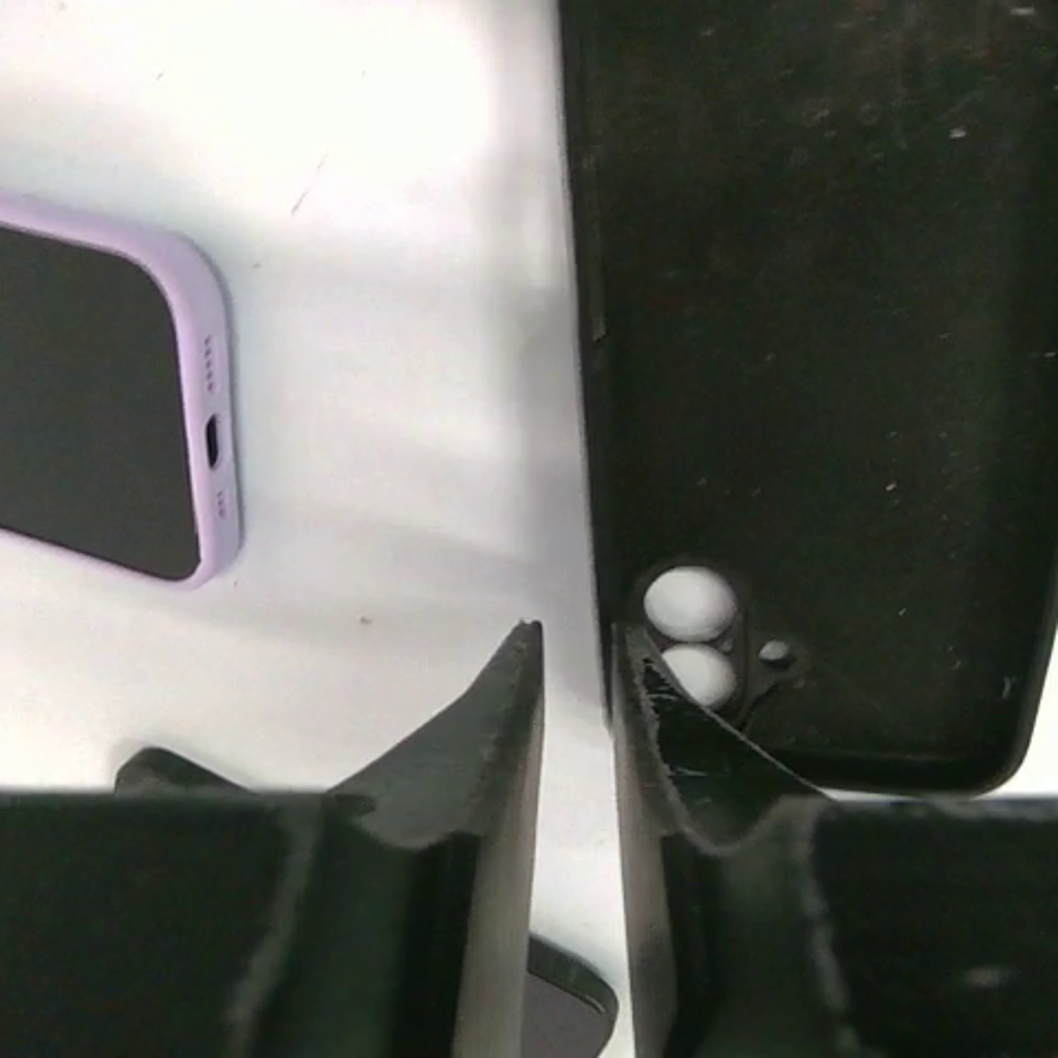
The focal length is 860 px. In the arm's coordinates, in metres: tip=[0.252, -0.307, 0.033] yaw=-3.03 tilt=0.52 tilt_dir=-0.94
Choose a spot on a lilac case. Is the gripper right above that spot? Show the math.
Lilac case: at (168, 258)
Where the gripper would land: (595, 583)
Error right in the image: about -0.075 m
Error up in the image: about 0.059 m
Image right, in the arm's axes = (cos(yaw), sin(yaw)) = (cos(-3.03), sin(-3.03)) = (-0.994, -0.111)
Image up, in the arm's axes = (-sin(yaw), cos(yaw)) = (0.111, -0.994)
Move = error right * image right + error up * image up = -0.075 * (-0.994, -0.111) + 0.059 * (0.111, -0.994) = (0.081, -0.050) m
Goal = tip + move = (0.252, -0.307) + (0.081, -0.050) = (0.333, -0.357) m
Length of the move = sqrt(0.081^2 + (-0.050)^2) = 0.095 m
Lined up (within 0.02 m)? 0.095 >= 0.02, so no
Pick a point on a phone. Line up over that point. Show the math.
Phone: at (56, 408)
Where the gripper would land: (595, 583)
Error right in the image: about -0.103 m
Error up in the image: about 0.031 m
Image right, in the arm's axes = (cos(yaw), sin(yaw)) = (cos(-3.03), sin(-3.03)) = (-0.994, -0.111)
Image up, in the arm's axes = (-sin(yaw), cos(yaw)) = (0.111, -0.994)
Move = error right * image right + error up * image up = -0.103 * (-0.994, -0.111) + 0.031 * (0.111, -0.994) = (0.106, -0.019) m
Goal = tip + move = (0.252, -0.307) + (0.106, -0.019) = (0.358, -0.326) m
Length of the move = sqrt(0.106^2 + (-0.019)^2) = 0.108 m
Lined up before moving (within 0.02 m)? 0.108 >= 0.02, so no
